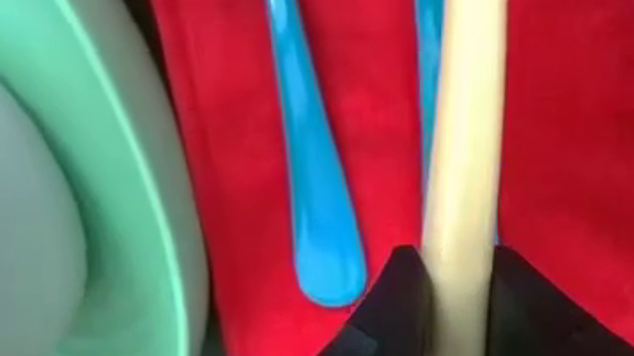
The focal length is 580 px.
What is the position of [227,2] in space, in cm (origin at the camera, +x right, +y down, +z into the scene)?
(-2.1, -4.3, 14.3)

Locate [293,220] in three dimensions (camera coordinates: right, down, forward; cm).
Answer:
(-0.6, 1.1, 15.3)

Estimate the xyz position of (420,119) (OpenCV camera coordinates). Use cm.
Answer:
(2.4, -1.3, 12.9)

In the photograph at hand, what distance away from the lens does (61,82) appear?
0.179 meters

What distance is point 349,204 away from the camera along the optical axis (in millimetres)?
142

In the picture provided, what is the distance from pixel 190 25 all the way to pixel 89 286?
0.109m

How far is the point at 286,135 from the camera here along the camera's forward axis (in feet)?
0.470

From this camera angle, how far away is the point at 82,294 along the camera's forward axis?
20.1cm

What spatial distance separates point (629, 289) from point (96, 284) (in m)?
0.170

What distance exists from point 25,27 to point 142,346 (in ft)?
0.357

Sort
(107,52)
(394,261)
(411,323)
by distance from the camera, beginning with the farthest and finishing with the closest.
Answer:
(107,52), (394,261), (411,323)

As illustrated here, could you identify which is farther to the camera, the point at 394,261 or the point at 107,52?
the point at 107,52

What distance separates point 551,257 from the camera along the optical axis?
5.01 inches

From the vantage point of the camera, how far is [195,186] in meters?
0.163

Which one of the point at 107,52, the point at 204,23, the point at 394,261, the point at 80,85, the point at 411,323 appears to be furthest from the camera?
the point at 80,85

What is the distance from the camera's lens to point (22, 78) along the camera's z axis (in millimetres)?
183

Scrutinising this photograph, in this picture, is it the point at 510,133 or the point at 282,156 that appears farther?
the point at 282,156

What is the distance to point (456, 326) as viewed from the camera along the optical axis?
0.091m

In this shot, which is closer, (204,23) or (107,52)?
(107,52)

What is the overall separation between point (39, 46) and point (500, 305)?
157 millimetres

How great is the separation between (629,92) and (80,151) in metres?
0.155

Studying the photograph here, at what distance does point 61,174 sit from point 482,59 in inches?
5.70

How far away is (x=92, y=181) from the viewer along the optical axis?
18.8cm
